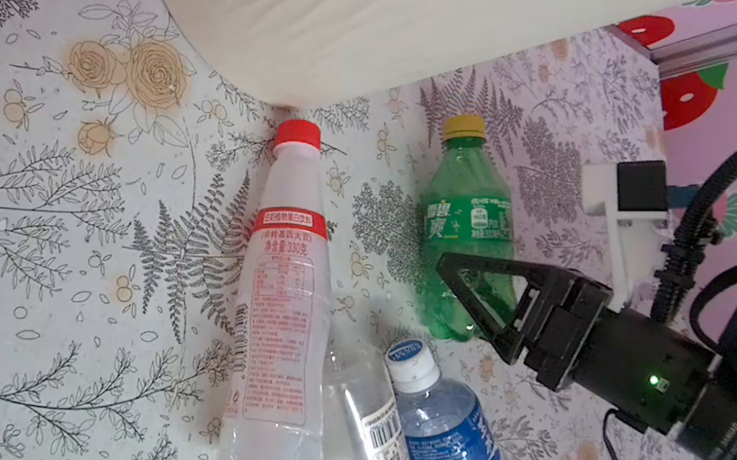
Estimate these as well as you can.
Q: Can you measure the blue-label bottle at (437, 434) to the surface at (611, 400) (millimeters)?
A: Around 106 mm, point to point.
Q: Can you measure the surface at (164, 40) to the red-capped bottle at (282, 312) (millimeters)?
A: Around 170 mm, point to point.
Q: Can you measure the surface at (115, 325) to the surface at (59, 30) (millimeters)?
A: Around 157 mm, point to point.
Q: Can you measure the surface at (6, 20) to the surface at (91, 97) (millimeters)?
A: Around 58 mm, point to point.
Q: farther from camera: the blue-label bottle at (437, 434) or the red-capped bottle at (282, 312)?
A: Farther: the blue-label bottle
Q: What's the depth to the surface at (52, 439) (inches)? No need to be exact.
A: The surface at (52, 439) sits about 10 in away.
